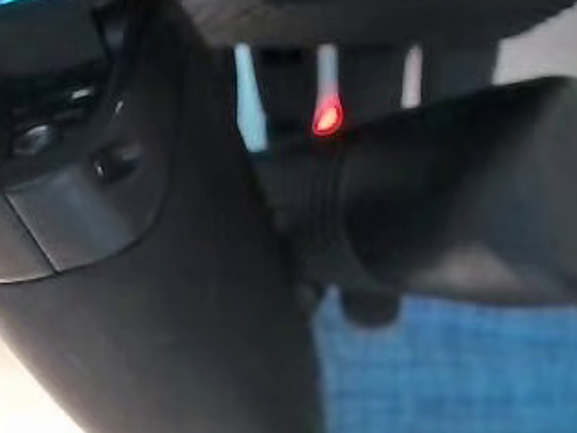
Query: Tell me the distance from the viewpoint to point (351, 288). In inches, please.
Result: 4.0 in
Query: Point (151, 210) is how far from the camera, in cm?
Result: 6.0 cm
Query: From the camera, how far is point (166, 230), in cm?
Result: 6.2 cm
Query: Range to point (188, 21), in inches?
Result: 2.6 in
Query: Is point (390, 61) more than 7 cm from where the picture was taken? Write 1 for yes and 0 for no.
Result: 1
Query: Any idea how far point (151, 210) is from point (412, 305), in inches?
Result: 7.9 in
